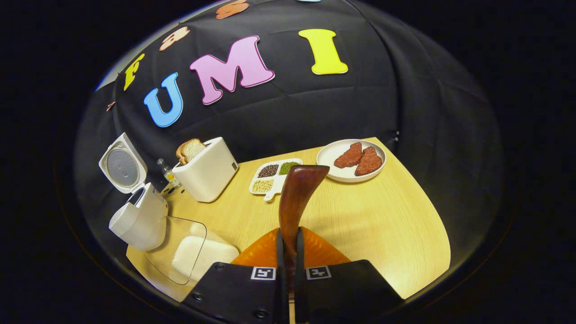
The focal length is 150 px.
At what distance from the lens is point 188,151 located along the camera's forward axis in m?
0.371

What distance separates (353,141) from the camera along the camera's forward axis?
1.435ft

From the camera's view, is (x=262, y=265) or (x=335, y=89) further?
(x=335, y=89)

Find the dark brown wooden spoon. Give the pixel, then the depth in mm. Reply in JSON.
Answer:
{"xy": [294, 197], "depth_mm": 101}

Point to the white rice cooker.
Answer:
(140, 218)

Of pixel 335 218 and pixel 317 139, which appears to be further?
pixel 317 139

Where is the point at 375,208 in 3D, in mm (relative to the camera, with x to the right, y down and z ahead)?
(170, 95, 234)

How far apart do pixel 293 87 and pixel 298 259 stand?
0.613 metres

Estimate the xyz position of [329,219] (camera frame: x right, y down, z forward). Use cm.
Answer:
(7.8, 11.8, 25.4)

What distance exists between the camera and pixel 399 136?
60.1 cm

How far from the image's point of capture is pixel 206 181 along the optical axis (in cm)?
38.7

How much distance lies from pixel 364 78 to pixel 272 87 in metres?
0.419

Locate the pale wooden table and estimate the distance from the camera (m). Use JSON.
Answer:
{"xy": [382, 224], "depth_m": 0.198}

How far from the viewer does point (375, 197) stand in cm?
25.6

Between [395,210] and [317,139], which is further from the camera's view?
[317,139]

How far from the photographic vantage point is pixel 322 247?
3.70 inches

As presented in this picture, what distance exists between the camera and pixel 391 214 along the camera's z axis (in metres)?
0.206

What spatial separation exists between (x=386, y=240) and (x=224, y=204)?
0.419m

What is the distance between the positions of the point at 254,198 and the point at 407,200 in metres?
0.374

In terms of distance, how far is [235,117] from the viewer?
57.9 cm
